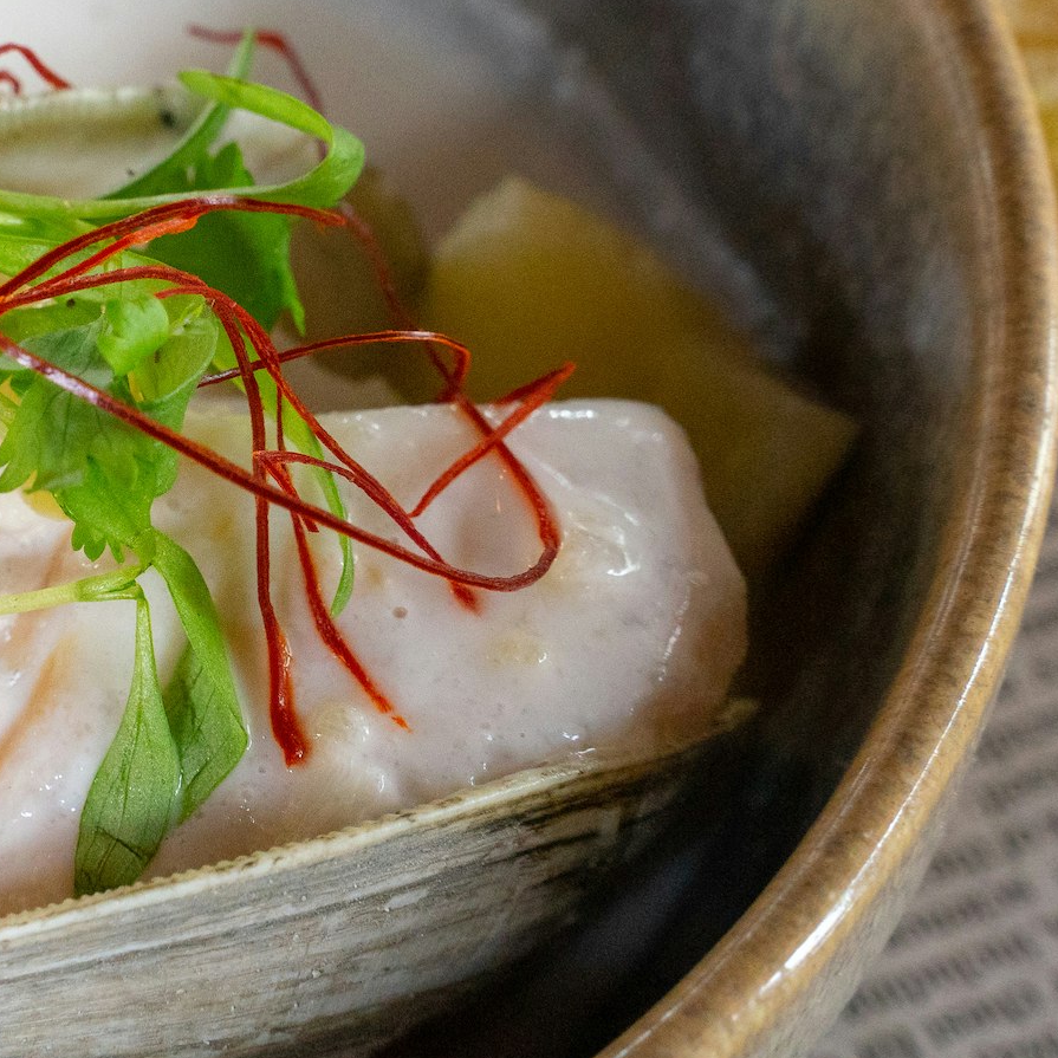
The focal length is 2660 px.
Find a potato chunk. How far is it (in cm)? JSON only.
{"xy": [637, 354], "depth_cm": 18.2}
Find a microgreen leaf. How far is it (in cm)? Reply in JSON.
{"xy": [132, 779], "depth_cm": 15.0}
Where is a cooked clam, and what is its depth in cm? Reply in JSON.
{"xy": [7, 648], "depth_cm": 16.0}
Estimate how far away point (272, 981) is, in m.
0.14
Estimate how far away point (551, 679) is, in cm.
15.7
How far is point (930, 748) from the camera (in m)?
0.14
